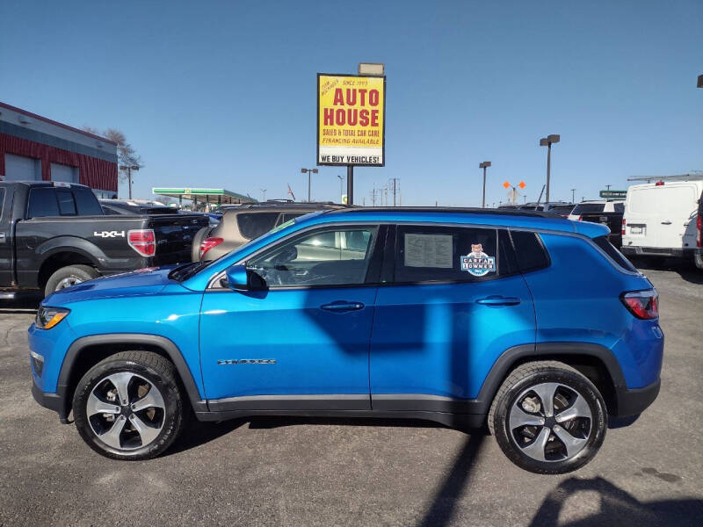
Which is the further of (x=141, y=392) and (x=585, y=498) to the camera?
(x=141, y=392)

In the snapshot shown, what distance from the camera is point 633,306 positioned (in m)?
3.05

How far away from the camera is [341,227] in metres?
3.35

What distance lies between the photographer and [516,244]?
10.4 ft

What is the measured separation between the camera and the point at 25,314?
7.66 metres

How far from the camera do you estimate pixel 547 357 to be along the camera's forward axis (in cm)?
316

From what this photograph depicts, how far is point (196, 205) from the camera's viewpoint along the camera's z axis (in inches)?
1975

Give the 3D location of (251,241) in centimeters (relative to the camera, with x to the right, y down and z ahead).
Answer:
(-70, -15, 336)

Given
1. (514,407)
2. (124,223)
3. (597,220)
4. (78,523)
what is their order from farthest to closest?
(597,220) > (124,223) > (514,407) > (78,523)

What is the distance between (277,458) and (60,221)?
16.8 feet

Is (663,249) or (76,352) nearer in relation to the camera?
(76,352)

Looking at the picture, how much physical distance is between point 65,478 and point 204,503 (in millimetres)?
995

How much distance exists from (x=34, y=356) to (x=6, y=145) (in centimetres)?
3287

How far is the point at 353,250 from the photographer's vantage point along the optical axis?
3.46 meters

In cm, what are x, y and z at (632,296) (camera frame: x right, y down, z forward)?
(180, 21, 306)

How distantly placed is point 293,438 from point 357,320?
1.18 m

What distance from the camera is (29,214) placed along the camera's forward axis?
6703 millimetres

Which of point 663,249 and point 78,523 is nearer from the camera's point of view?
point 78,523

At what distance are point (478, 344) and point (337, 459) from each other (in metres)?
1.25

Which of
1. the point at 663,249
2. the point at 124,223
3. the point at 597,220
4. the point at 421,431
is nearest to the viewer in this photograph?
the point at 421,431

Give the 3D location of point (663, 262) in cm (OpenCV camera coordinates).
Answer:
(944, -4, 1445)

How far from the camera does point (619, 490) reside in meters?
2.91

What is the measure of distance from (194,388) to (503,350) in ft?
6.60
